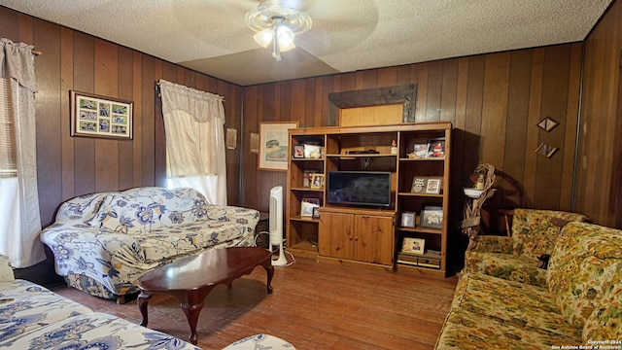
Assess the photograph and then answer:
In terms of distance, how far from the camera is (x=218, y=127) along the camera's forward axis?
443cm

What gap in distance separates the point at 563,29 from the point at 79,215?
475 centimetres

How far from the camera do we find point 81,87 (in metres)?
3.01

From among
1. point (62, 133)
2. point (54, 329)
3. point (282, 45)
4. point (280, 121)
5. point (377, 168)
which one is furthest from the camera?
point (280, 121)

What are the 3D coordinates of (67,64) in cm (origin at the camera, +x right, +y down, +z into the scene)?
(-231, -105, 291)

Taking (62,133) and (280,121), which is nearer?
(62,133)

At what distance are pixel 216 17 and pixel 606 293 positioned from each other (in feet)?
10.0

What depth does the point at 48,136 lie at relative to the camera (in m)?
2.81

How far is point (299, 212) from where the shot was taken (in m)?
4.31

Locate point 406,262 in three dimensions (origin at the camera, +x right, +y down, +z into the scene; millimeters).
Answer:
(1080, 993, 3459)

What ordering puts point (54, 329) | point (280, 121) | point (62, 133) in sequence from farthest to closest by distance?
point (280, 121) → point (62, 133) → point (54, 329)

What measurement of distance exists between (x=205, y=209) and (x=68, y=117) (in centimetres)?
165

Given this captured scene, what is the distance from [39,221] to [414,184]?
379 cm

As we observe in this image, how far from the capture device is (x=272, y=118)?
4.74 meters

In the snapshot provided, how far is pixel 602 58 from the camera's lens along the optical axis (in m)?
2.50

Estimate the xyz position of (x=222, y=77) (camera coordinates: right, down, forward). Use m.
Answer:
(-1.29, -1.42, 4.46)

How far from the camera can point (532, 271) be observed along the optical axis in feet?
7.16

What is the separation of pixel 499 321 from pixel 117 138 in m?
3.71

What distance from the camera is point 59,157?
289cm

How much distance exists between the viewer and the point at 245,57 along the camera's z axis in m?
3.61

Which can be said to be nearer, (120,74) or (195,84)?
(120,74)

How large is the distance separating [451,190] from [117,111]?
12.5 feet
